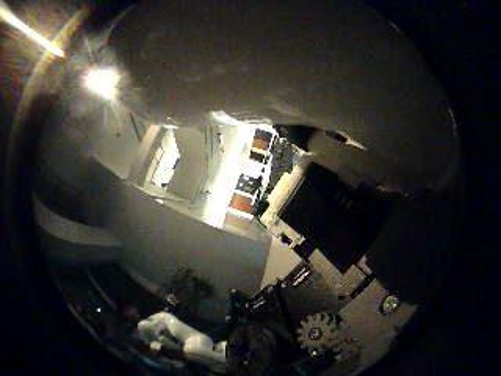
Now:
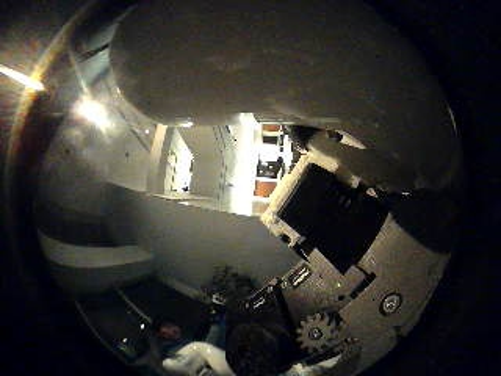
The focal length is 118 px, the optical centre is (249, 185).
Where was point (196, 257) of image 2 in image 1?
[163, 254]
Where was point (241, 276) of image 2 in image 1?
[200, 281]
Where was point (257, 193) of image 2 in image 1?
[232, 205]
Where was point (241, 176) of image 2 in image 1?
[221, 186]
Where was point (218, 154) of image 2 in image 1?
[204, 157]
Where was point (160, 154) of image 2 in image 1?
[150, 144]
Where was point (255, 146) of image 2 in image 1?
[241, 160]
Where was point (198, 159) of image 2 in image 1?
[184, 157]
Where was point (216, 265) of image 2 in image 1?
[180, 266]
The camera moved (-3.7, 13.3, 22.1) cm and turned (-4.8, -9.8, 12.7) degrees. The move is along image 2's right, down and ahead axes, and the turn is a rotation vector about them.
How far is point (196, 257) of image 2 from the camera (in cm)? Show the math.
Same point in image 1: (163, 254)
Lens distortion: too large to triangulate
Depth: about 185.6 cm
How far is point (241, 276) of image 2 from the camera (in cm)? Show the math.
Same point in image 1: (200, 281)
Lens distortion: too large to triangulate
Depth: about 172.1 cm
